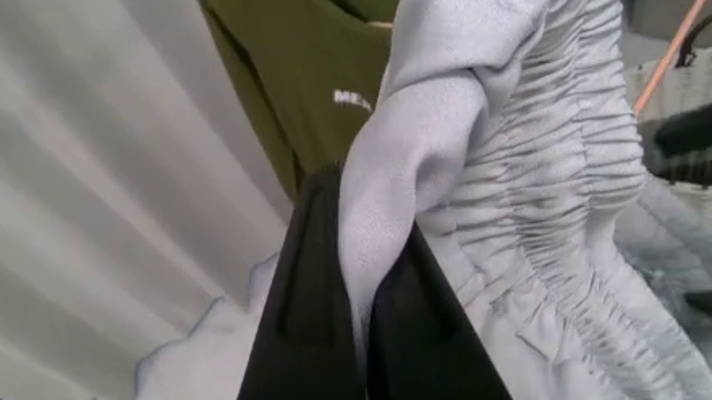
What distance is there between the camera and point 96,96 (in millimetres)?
1004

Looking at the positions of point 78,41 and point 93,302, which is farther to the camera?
point 93,302

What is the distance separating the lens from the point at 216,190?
51.23 inches

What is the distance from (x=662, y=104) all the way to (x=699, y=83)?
2.98 inches

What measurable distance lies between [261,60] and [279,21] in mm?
70

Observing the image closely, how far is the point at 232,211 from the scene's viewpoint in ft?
4.491

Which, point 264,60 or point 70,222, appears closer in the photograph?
point 264,60

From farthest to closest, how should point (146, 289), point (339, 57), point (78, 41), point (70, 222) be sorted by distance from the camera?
point (146, 289) → point (70, 222) → point (78, 41) → point (339, 57)

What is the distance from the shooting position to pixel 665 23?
1.558 metres

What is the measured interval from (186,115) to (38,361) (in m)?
0.686

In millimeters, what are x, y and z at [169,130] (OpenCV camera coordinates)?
(-420, -157, 1139)

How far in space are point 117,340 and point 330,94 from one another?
1132 millimetres

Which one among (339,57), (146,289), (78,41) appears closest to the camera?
(339,57)

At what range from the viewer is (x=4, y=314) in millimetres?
1091

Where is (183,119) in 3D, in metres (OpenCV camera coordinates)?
(-0.384, -0.181, 1.133)

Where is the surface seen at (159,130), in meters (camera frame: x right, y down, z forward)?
(-0.439, -0.156, 1.128)

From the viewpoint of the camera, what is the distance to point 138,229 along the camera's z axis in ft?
4.009

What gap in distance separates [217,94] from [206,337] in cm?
72.6

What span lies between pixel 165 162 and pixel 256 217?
0.328m

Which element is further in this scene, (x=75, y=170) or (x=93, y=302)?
(x=93, y=302)

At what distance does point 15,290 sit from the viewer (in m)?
1.121

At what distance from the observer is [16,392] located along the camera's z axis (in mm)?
1228

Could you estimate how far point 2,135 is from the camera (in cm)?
93.2
